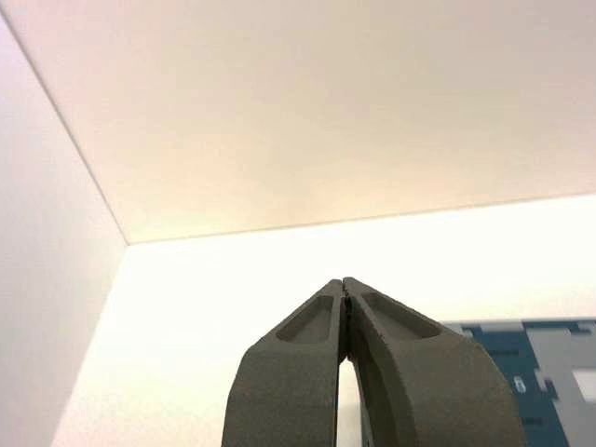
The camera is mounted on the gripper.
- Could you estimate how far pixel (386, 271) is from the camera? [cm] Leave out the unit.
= 48.8
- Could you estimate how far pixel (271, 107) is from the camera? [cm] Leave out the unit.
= 45.4
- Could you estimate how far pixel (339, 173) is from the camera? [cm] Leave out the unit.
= 51.3
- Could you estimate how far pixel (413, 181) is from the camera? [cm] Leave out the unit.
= 52.3
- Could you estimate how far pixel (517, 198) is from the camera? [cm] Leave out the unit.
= 54.6
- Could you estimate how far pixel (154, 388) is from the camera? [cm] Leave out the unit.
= 42.2
